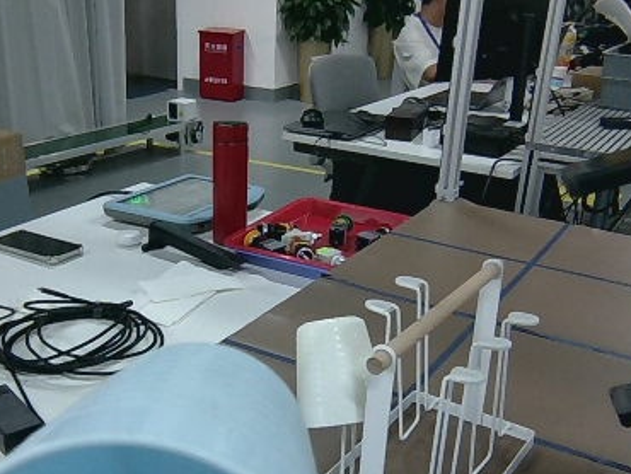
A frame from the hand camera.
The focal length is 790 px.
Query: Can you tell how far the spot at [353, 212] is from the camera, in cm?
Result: 158
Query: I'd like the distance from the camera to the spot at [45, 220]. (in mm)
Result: 1540
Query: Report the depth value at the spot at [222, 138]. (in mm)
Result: 1393
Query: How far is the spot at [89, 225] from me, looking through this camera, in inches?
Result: 60
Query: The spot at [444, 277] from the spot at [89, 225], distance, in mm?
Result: 733
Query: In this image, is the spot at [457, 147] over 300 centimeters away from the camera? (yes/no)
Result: No.
